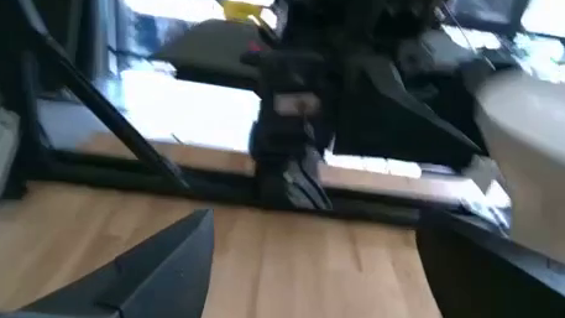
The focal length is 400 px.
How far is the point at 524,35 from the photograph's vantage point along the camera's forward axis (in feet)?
9.917

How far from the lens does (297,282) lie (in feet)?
1.585

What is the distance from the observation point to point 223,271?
482mm

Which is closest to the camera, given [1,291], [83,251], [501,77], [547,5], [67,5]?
[501,77]

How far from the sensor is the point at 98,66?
267.1 centimetres

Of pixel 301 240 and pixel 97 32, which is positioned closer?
pixel 301 240

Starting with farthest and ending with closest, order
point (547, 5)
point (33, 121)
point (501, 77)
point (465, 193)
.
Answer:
point (547, 5), point (465, 193), point (33, 121), point (501, 77)

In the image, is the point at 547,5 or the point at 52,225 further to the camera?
the point at 547,5

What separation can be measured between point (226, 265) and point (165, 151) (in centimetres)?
29.9

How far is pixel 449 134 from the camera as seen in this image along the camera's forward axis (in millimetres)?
187

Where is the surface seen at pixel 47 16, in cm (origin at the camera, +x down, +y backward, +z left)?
(-83.5, -232.7, 137.8)

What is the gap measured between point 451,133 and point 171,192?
47.9 cm

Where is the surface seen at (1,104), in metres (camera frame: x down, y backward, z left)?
(-0.073, -0.532, 0.377)

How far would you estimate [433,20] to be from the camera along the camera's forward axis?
0.818 ft

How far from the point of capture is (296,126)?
23.3 centimetres

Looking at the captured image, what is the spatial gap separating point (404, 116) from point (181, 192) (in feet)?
1.479

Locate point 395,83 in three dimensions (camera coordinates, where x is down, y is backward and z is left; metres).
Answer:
(-0.039, -0.209, -0.059)

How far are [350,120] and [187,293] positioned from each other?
0.155 m

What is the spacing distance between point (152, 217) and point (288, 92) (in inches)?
15.55

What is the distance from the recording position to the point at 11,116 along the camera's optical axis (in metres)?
0.536

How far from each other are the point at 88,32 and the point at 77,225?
7.842 feet

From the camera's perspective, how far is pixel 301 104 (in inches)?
8.78

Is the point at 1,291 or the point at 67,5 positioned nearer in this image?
the point at 1,291
